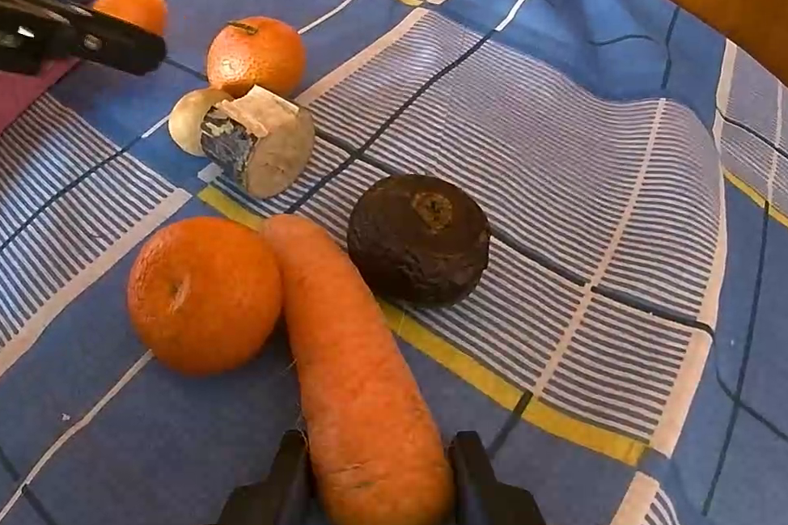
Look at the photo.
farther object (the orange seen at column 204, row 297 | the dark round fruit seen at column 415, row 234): dark round fruit
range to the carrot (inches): 4
